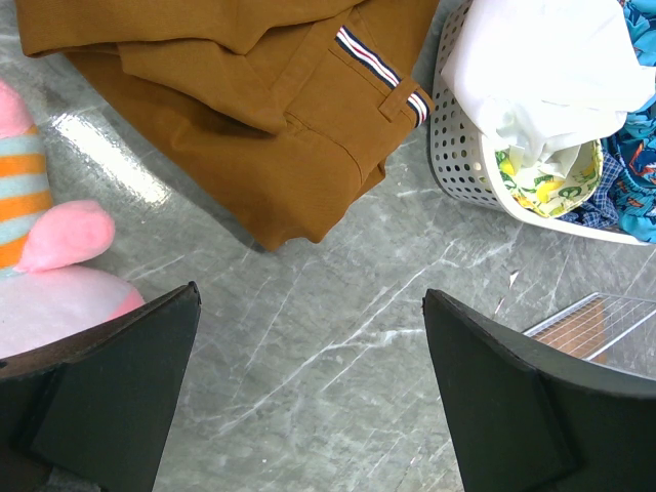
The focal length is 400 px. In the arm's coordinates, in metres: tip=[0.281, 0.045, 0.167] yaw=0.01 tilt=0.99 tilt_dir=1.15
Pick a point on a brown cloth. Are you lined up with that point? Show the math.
Brown cloth: pixel (277, 164)
Where the gripper would land, going straight down: (200, 269)
Error right in the image ~ 0.024 m
Error up in the image ~ 0.064 m
Image right, in the arm's axes = (cos(yaw), sin(yaw)) = (cos(0.01), sin(0.01)) = (1.000, 0.010)
Image up, in the arm's axes = (-sin(yaw), cos(yaw)) = (-0.010, 1.000)
Move = error right * image right + error up * image up = 0.024 * (1.000, 0.010) + 0.064 * (-0.010, 1.000) = (0.023, 0.064) m
New position = tip + move = (0.281, 0.045) + (0.023, 0.064) = (0.304, 0.109) m
Distance to move = sqrt(0.023**2 + 0.064**2) = 0.068 m
Lined up (within 0.02 m)? 0.068 >= 0.02, so no
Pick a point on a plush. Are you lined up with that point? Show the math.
Plush: pixel (53, 297)
Where the gripper would land, going straight down: (200, 269)
Error right in the image ~ -0.084 m
Error up in the image ~ -0.006 m
Image right, in the arm's axes = (cos(yaw), sin(yaw)) = (cos(0.01), sin(0.01)) = (1.000, 0.010)
Image up, in the arm's axes = (-sin(yaw), cos(yaw)) = (-0.010, 1.000)
Move = error right * image right + error up * image up = -0.084 * (1.000, 0.010) + (-0.006) * (-0.010, 1.000) = (-0.084, -0.007) m
New position = tip + move = (0.281, 0.045) + (-0.084, -0.007) = (0.197, 0.038) m
Distance to move = sqrt((-0.084)**2 + (-0.007)**2) = 0.084 m
Lined up (within 0.02 m)? 0.084 >= 0.02, so no
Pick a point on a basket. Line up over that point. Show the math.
Basket: pixel (463, 161)
Where the gripper would land, going straight down: (200, 269)
Error right in the image ~ 0.199 m
Error up in the image ~ 0.089 m
Image right, in the arm's axes = (cos(yaw), sin(yaw)) = (cos(0.01), sin(0.01)) = (1.000, 0.010)
Image up, in the arm's axes = (-sin(yaw), cos(yaw)) = (-0.010, 1.000)
Move = error right * image right + error up * image up = 0.199 * (1.000, 0.010) + 0.089 * (-0.010, 1.000) = (0.198, 0.091) m
New position = tip + move = (0.281, 0.045) + (0.198, 0.091) = (0.479, 0.136) m
Distance to move = sqrt(0.198**2 + 0.091**2) = 0.218 m
Lined up already (within 0.02 m)? 0.218 >= 0.02, so no
